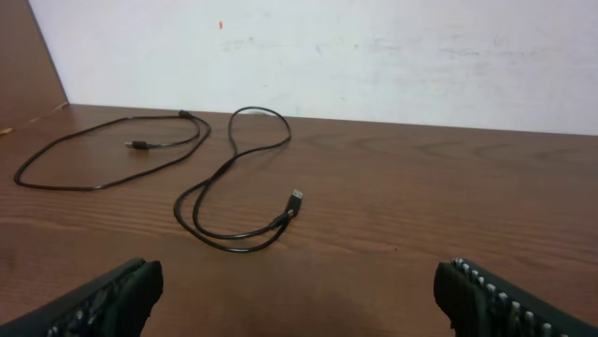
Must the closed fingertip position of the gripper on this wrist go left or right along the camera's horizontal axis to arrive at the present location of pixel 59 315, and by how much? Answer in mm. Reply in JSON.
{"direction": "left", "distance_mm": 49}

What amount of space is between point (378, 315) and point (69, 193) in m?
0.397

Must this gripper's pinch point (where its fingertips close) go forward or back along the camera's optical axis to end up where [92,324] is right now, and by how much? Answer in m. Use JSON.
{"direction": "back", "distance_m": 0.025}

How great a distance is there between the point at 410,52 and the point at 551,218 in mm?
334

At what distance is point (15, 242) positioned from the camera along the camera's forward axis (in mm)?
313

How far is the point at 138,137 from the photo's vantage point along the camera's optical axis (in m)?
0.523

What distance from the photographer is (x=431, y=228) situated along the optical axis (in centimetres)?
35.1

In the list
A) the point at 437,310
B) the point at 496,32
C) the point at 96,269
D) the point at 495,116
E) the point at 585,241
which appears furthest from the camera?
the point at 495,116

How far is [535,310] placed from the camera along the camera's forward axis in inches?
2.52

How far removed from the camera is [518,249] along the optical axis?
0.328m

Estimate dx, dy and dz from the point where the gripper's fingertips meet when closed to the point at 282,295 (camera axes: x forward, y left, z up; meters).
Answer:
(0.177, 0.016, -0.079)

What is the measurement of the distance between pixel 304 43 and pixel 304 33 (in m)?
0.017

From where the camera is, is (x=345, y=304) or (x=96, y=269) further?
(x=96, y=269)

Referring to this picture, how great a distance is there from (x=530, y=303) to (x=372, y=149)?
0.455 metres

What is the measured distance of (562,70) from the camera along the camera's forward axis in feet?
1.733

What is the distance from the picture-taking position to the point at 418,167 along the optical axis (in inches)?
18.33

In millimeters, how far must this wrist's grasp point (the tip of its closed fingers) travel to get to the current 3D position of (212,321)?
193

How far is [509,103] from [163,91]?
67.5 cm

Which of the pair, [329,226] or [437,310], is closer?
[437,310]

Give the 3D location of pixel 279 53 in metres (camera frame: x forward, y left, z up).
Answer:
(0.556, 0.040, 0.211)

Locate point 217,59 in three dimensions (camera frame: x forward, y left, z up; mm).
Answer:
(572, 159, 207)

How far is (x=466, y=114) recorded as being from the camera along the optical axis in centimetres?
58.3

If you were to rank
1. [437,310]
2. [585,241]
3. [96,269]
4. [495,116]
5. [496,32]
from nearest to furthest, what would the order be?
[437,310] → [96,269] → [585,241] → [496,32] → [495,116]

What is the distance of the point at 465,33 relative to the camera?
511 mm

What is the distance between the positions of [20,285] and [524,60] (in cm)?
75.2

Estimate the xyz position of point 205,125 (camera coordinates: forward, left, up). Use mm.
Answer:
(567, 180, 81)
